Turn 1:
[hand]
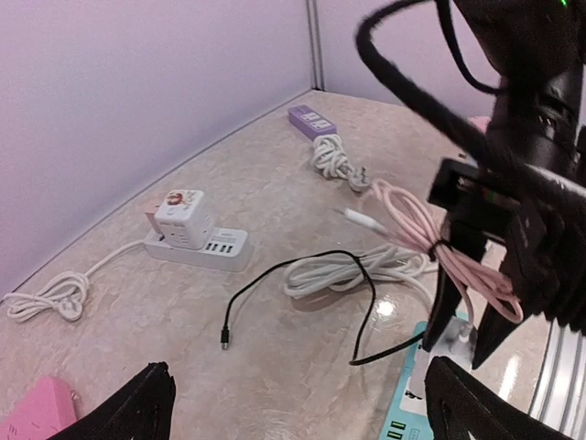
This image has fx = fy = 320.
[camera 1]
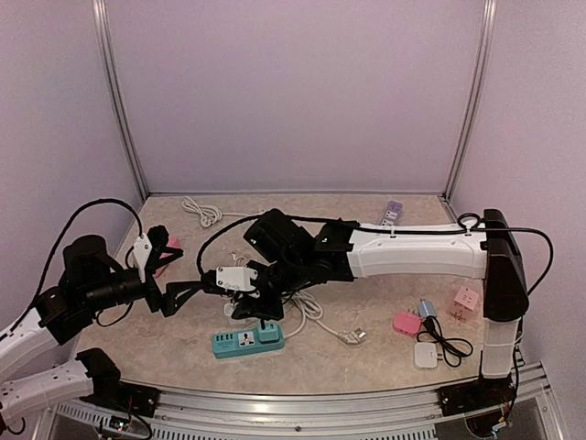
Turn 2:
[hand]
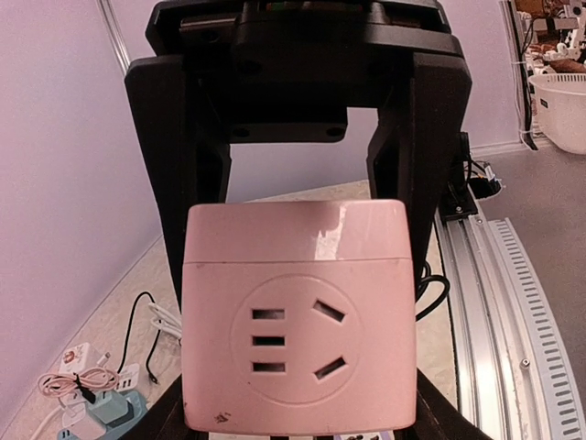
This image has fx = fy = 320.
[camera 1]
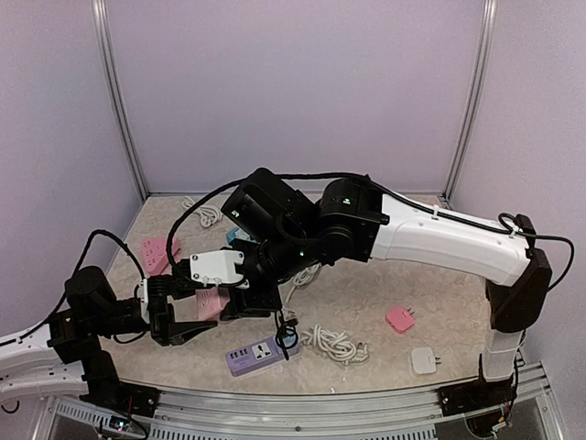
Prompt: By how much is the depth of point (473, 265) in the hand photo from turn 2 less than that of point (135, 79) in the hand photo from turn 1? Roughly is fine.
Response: 121 millimeters.

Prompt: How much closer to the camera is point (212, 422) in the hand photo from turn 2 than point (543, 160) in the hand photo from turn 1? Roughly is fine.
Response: 59 millimeters.

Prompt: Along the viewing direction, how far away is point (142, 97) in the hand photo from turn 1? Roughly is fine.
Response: 558 millimeters.

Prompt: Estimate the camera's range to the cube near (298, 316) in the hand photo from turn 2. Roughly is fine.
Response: 71 millimeters.

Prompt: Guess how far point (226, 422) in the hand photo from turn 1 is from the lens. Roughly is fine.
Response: 271 millimeters.

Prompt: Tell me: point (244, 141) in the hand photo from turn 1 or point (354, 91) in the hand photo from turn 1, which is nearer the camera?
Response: Point (244, 141) in the hand photo from turn 1.

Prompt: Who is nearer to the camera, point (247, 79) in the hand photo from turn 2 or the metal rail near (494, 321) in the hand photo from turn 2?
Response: Point (247, 79) in the hand photo from turn 2.

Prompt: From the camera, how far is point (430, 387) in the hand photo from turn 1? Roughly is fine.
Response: 89 millimeters.

